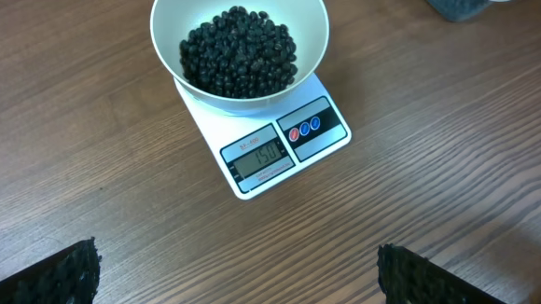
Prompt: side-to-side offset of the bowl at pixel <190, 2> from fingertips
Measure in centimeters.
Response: Around 6 cm to the left.

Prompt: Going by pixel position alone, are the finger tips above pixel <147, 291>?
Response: Yes.

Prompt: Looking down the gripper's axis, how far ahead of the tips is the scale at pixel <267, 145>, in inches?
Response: Looks like 9 in.

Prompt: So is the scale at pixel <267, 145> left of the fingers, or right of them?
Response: Hmm, right.

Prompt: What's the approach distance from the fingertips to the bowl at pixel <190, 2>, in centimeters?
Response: That'd be 29 cm.

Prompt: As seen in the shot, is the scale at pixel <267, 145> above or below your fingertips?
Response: The scale at pixel <267, 145> appears above the fingertips in the shot.

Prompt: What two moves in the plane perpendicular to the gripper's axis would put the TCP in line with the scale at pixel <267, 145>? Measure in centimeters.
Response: Move the gripper 2 cm to the right and 7 cm down.

